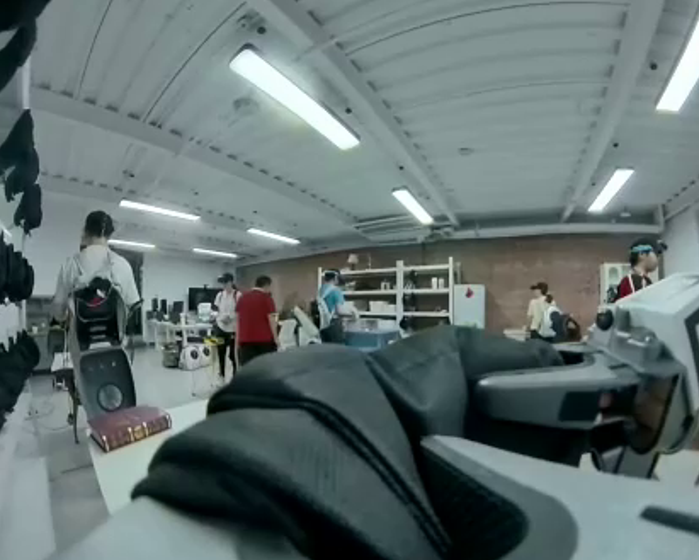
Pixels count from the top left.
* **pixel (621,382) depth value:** 0.09 meters
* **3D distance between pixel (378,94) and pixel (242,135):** 1.51 meters
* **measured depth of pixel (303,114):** 1.80 meters
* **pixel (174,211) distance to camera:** 3.63 meters
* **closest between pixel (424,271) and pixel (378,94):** Pixel (378,94)
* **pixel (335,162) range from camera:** 3.16 meters
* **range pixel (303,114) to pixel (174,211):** 2.92 meters
